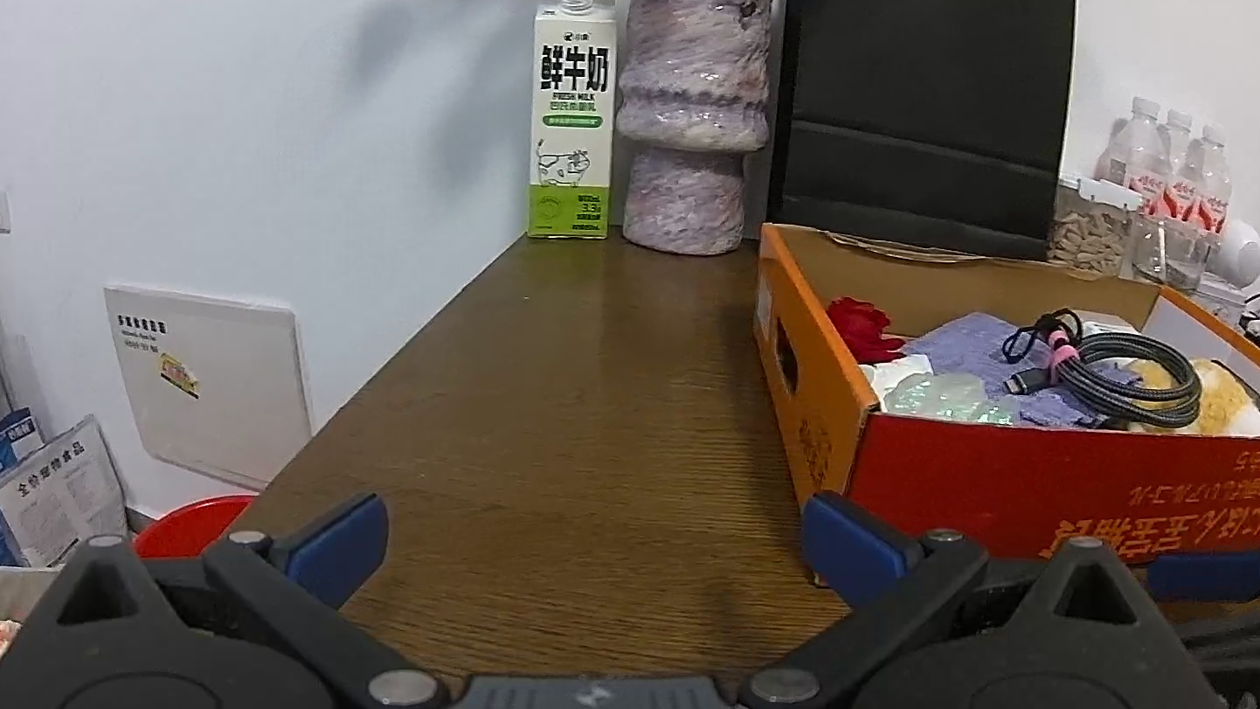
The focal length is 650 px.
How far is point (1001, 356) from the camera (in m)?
0.31
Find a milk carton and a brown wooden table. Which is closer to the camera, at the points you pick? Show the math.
Milk carton: at (571, 110), depth ≈ 54.3 cm
Brown wooden table: at (567, 381), depth ≈ 33.8 cm
Depths: 33.8 < 54.3
Closer: brown wooden table
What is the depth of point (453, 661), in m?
0.17
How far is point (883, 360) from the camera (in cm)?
32.3
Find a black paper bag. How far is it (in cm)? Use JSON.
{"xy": [930, 93], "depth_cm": 46.6}
